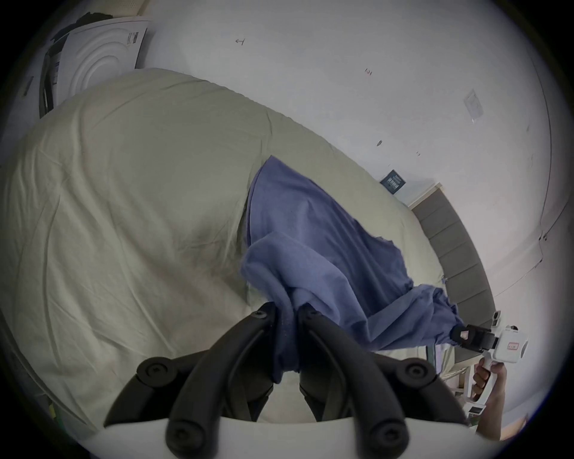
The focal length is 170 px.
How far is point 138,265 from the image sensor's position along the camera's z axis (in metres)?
0.150

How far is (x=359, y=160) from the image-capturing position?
96.8 cm

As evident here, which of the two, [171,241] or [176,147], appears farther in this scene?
[176,147]

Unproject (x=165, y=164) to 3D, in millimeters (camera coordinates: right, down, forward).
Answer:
(-215, -116, 235)

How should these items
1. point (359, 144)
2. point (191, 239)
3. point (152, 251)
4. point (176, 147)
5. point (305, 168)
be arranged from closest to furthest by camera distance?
point (152, 251) < point (191, 239) < point (176, 147) < point (305, 168) < point (359, 144)

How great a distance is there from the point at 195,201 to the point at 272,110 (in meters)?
0.727

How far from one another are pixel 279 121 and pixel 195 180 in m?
0.544

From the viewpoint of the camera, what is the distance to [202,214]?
0.233 meters

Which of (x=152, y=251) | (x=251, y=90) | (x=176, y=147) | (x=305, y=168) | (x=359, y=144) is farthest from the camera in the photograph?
(x=359, y=144)

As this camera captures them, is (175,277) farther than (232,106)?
No

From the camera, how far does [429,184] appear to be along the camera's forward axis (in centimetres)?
99.7

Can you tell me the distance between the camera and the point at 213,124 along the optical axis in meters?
0.370

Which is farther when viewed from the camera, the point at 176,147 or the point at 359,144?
the point at 359,144

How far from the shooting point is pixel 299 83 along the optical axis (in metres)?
0.657

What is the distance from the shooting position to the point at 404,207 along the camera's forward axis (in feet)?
3.261

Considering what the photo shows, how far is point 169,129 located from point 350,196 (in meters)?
0.558

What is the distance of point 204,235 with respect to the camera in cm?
21.9

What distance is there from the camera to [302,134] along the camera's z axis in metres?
0.664

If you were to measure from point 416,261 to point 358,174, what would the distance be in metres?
0.498

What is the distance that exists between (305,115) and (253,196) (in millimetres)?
766

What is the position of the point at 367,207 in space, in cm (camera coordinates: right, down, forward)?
(29.2, -8.3, 57.4)

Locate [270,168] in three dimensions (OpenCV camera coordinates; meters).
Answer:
(-0.037, -0.134, 0.354)

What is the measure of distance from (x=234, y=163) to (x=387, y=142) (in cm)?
97.9
